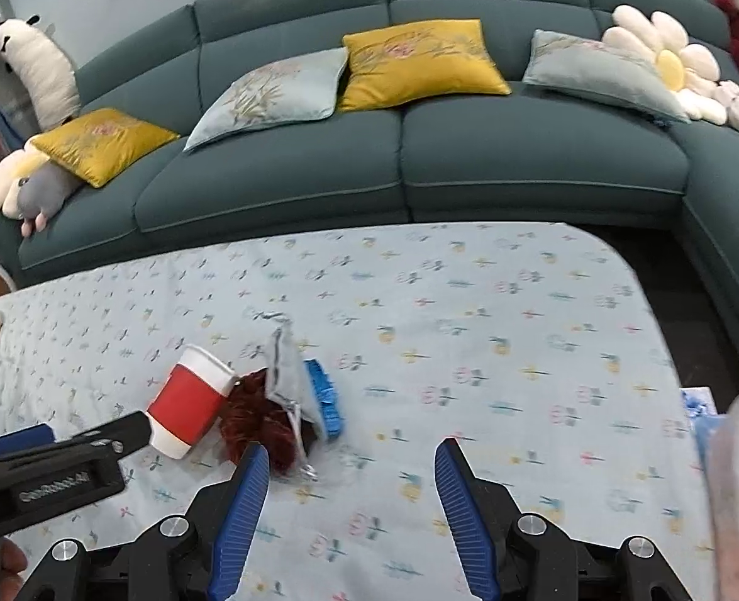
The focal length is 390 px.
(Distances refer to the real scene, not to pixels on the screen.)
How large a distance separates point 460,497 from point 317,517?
174 millimetres

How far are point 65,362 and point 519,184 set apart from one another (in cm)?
85.0

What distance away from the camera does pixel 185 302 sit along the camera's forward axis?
419 mm

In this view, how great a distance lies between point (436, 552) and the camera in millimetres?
199

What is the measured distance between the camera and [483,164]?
744 mm

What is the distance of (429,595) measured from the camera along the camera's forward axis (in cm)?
17.9

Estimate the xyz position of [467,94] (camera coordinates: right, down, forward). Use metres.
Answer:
(0.244, -0.519, 0.854)

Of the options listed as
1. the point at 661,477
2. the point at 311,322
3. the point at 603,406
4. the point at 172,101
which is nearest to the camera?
the point at 661,477

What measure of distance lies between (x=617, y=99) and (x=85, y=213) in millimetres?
1472

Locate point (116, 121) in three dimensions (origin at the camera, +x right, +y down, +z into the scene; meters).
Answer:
(-0.894, -0.689, 1.092)

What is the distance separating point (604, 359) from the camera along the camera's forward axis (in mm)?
275

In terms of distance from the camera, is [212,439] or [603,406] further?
[212,439]

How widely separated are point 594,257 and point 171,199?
35.88 inches

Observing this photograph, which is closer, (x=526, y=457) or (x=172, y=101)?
(x=526, y=457)

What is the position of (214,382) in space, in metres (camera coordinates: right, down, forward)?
(-0.115, 0.059, 0.271)

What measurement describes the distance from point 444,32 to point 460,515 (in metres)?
1.177

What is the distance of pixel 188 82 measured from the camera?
1188 millimetres

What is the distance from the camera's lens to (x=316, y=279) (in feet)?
1.317

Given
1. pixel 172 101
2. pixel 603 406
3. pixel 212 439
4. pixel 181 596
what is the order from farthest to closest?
pixel 172 101
pixel 212 439
pixel 603 406
pixel 181 596

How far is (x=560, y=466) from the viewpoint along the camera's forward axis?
223 mm

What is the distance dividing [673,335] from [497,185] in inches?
22.95

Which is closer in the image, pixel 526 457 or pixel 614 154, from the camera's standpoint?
pixel 526 457

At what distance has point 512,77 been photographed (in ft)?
3.301
